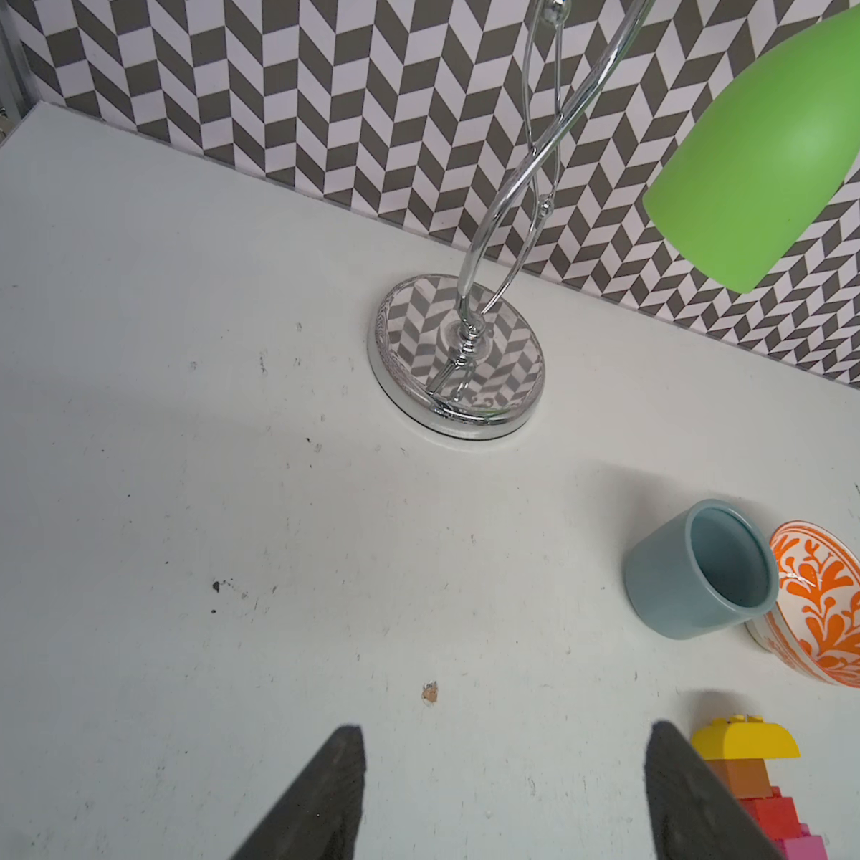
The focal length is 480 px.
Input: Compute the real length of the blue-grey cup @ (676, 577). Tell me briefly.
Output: It's about 9.8 cm long.
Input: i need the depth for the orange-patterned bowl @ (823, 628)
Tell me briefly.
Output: That's 38.7 cm.
